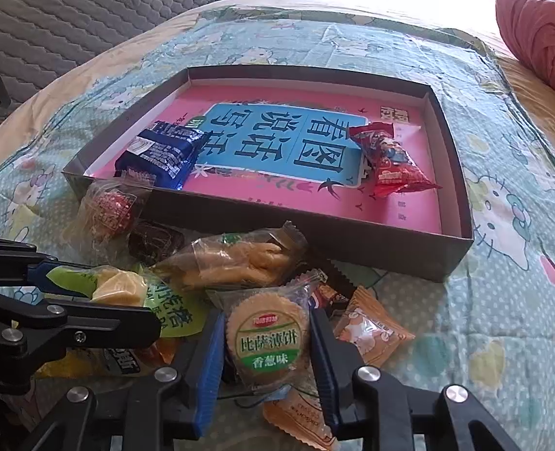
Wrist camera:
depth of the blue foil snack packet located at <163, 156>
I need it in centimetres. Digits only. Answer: 21.3
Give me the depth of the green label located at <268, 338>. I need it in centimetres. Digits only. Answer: 10.6
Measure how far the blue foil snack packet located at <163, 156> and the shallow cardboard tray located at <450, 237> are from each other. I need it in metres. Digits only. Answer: 0.201
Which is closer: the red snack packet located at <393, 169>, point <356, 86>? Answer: red snack packet located at <393, 169>
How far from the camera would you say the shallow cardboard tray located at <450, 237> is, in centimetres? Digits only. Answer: 13.6
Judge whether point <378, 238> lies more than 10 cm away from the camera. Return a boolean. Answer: true
